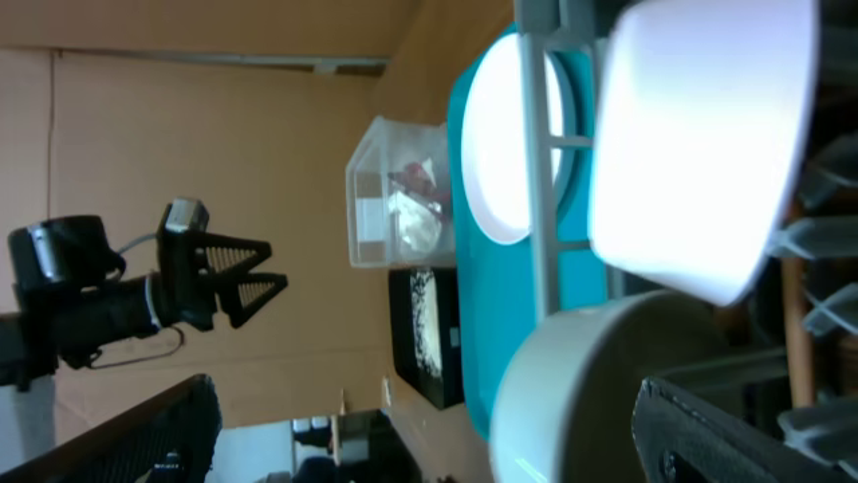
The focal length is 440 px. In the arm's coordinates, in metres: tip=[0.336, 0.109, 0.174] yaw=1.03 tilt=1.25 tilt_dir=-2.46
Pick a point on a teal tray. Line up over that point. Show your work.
Teal tray: at (496, 266)
Spot straight below the gripper: (847, 332)
Error right in the image: about -0.318 m
Error up in the image: about -0.029 m, ignoring height (the point only appears above the landing spot because of the viewpoint)
Image right, in the arm's axes = (cos(yaw), sin(yaw)) = (cos(1.03), sin(1.03)) = (0.515, 0.857)
Image up, in the arm's axes = (-sin(yaw), cos(yaw)) = (-0.857, 0.515)
Move = error right * image right + error up * image up = -0.318 * (0.515, 0.857) + (-0.029) * (-0.857, 0.515) = (-0.139, -0.287) m
Target = tip + move = (0.336, 0.109) + (-0.139, -0.287) = (0.197, -0.178) m
Distance to move = sqrt((-0.139)^2 + (-0.287)^2) = 0.319 m
Lined up already (within 0.02 m)? 0.319 >= 0.02, so no
